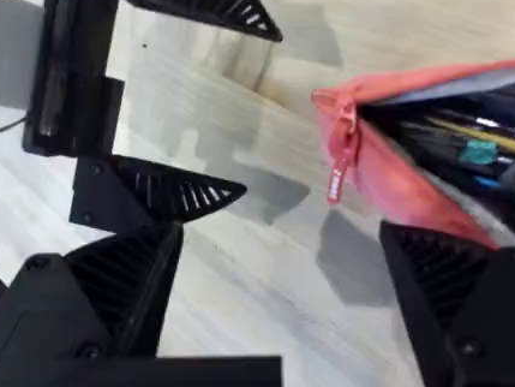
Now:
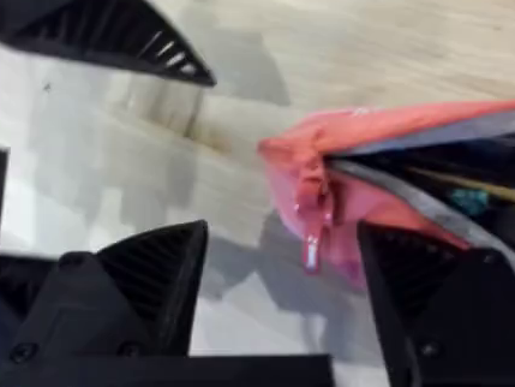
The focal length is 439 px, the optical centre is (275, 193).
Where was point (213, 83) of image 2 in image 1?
[279, 40]
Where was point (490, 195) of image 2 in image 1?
[498, 145]
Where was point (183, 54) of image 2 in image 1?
[258, 15]
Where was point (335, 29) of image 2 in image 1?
[386, 5]
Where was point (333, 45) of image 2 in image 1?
[383, 18]
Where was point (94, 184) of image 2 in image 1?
[176, 126]
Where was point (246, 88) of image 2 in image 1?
[308, 52]
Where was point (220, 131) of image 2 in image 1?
[282, 87]
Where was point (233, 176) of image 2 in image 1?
[290, 125]
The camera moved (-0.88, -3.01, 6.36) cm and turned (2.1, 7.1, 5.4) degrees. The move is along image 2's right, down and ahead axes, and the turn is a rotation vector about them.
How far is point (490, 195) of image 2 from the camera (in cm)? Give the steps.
Match in image 1: (498, 145)
Lens distortion: small
With the camera's turn undone = (498, 145) rotated by (-2.1, -7.1, -5.4) degrees = (428, 146)
Parallax in x = 428 - 490 = -62 px
Pixels from centre = 428 - 275 = 153 px
Depth = (focal length × move right - pixels from centre × move ahead) / parallax = (439 × (-0.88) - 153 × 6.36) / (-62) = (-386.32 - 973.08) / (-62) = -1359.4 / (-62) = 21.9 cm
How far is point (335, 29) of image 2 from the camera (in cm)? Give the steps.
Match in image 1: (386, 5)
Lens distortion: small
With the camera's turn undone = (386, 5) rotated by (-2.1, -7.1, -5.4) degrees = (312, 21)
Parallax in x = 312 - 335 = -23 px
Pixels from centre = 312 - 275 = 37 px
Depth = (focal length × move right - pixels from centre × move ahead) / parallax = (439 × (-0.88) - 37 × 6.36) / (-23) = (-386.32 - 235.32) / (-23) = -621.64 / (-23) = 27.0 cm
